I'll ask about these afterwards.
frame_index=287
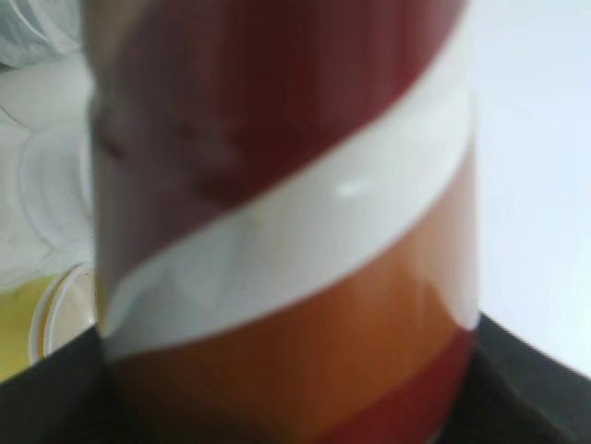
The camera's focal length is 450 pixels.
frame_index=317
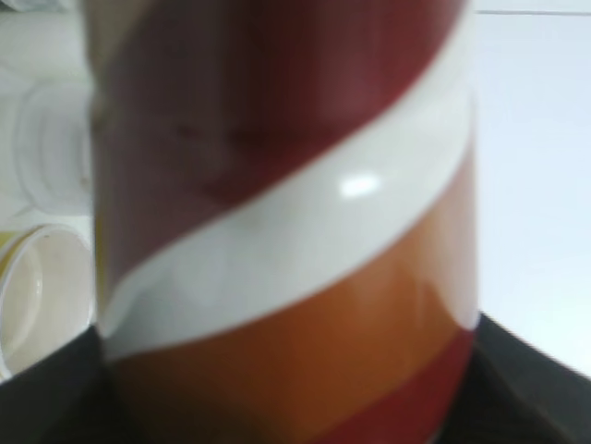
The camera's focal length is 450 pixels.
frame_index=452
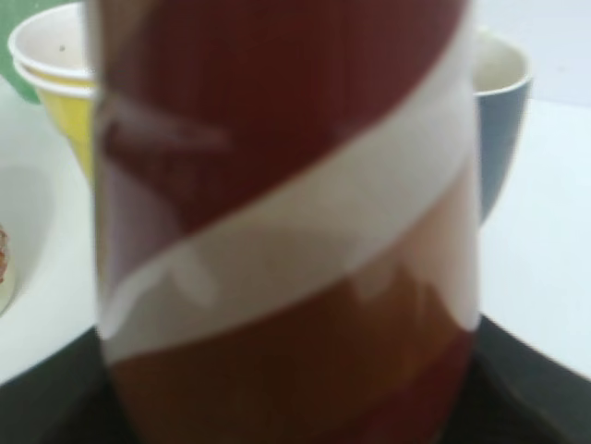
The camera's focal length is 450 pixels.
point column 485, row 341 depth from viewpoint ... 0.082 metres
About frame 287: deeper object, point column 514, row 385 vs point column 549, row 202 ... point column 549, row 202
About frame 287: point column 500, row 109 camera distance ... 0.423 metres
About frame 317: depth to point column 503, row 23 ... 0.458 metres
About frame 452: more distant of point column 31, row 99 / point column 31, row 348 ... point column 31, row 99
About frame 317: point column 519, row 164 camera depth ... 0.458 metres
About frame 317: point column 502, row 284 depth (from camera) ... 0.473 metres
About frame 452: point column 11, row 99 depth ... 0.287 metres
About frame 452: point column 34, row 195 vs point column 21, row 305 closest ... point column 21, row 305
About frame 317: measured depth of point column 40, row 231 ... 0.189 metres
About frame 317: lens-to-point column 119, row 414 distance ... 0.070 metres
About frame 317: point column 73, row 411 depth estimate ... 0.062 metres
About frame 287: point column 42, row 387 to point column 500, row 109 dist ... 0.437 metres
